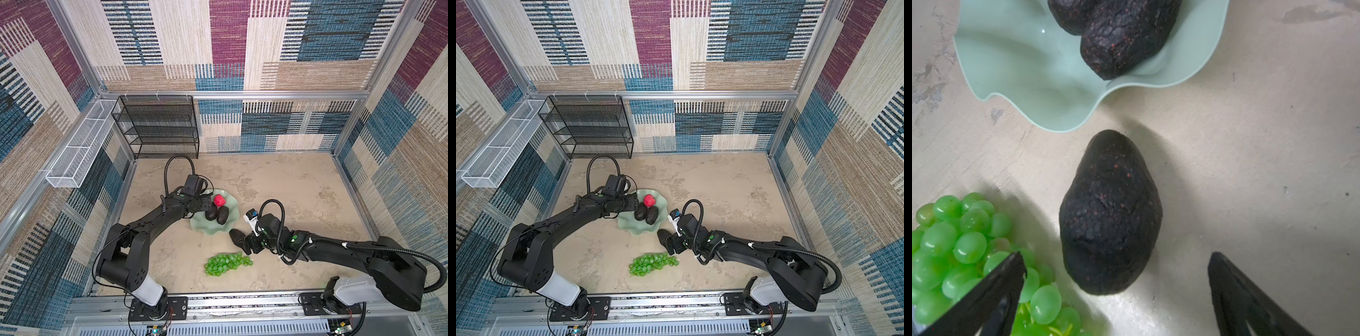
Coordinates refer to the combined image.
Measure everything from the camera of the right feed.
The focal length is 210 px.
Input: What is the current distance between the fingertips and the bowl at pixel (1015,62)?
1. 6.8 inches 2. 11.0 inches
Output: 1.
